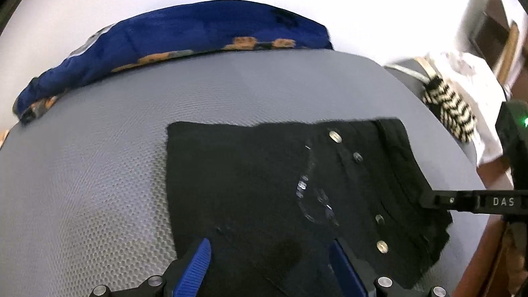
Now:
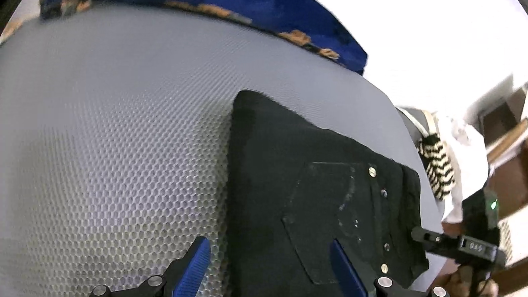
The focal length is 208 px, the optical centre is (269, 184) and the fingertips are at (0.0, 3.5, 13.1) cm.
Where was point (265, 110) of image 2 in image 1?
[190, 136]
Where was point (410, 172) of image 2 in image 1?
[387, 124]
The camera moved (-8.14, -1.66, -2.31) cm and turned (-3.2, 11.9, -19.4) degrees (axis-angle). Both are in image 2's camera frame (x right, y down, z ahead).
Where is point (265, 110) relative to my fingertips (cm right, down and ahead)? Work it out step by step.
Match in image 1: (190, 136)
Lens distortion: small
With the camera's turn undone = (190, 136) rotated by (3.2, -11.9, 19.4) degrees = (160, 84)
Disparity in x = 160 − 265 = -105 px
Pixels from centre = 160 − 269 = -109 px
Depth = (focal length × move right − pixels from centre × move ahead) ÷ disparity = (208 × (-8.14) − (-109) × (-2.31)) ÷ (-105) = (-1693.12 − 251.79) ÷ (-105) = -1944.91 ÷ (-105) = 18.5 cm
Right of the camera ≈ -0.4 cm
Down from the camera ≈ -6.9 cm
From the fingertips = (right, down, depth) − fingertips = (-0.4, -6.9, 18.5) − (0.0, 3.5, 13.1) = (-0.4, -10.4, 5.4) cm
If I closed now, would that point be between the fingertips? no
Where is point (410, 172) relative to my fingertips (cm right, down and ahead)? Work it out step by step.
Match in image 1: (387, 124)
Lens distortion: too large to triangulate
Depth by eye ≈ 23.7 cm
Right of the camera ≈ 19.3 cm
Down from the camera ≈ -1.7 cm
From the fingertips = (right, down, depth) − fingertips = (19.3, -1.7, 23.7) − (0.0, 3.5, 13.1) = (19.3, -5.2, 10.6) cm
If I closed now, would that point be between the fingertips? no
